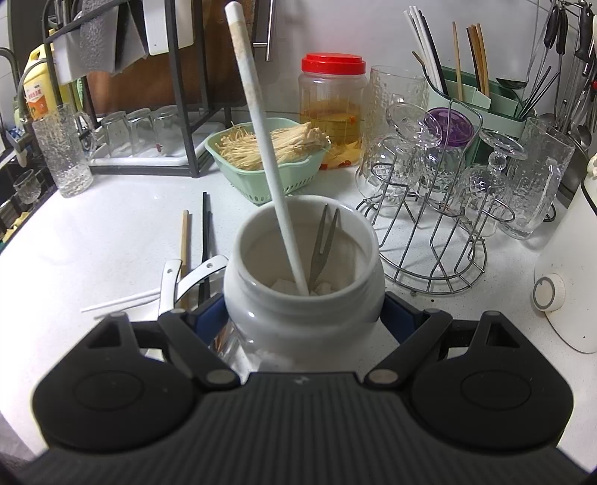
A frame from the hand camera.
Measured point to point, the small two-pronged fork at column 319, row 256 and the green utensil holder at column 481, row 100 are thirty-four centimetres apart.
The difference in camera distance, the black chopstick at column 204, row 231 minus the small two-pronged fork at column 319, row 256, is sixteen centimetres.
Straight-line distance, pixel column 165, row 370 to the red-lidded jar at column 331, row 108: thirty-seven centimetres.
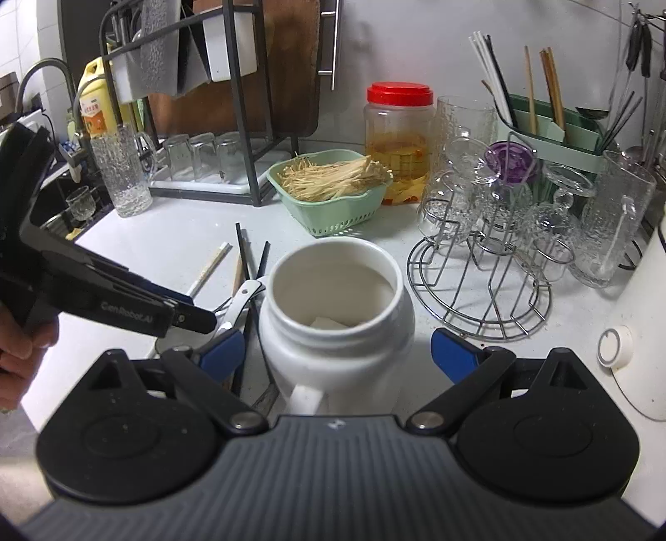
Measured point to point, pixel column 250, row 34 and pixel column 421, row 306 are forty-one centimetres apart.
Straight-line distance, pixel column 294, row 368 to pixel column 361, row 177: twenty-four centimetres.
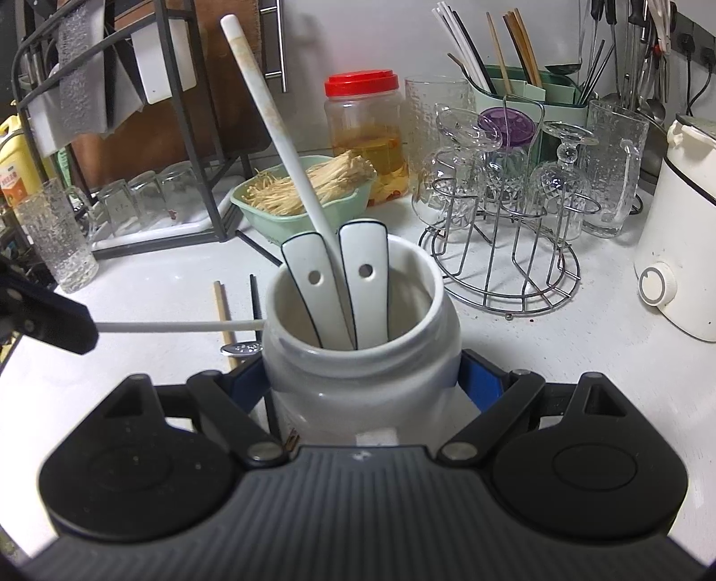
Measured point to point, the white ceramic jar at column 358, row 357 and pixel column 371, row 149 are thirty-four centimetres apart.
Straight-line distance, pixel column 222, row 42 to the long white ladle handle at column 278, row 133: thirty-eight centimetres.
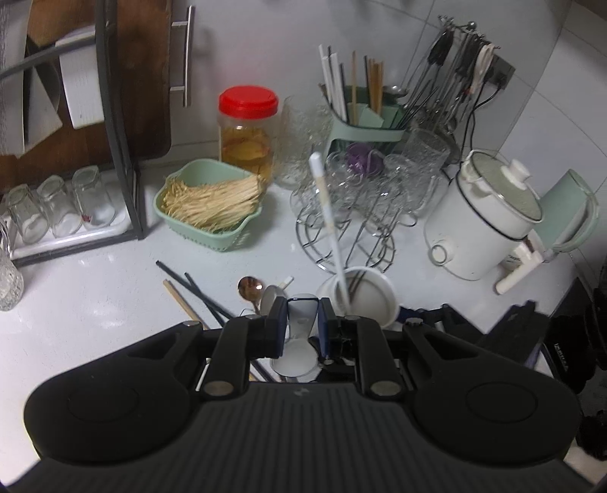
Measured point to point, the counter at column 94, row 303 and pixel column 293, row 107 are forty-one centimetres apart.
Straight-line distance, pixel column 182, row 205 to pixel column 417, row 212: forty-five centimetres.
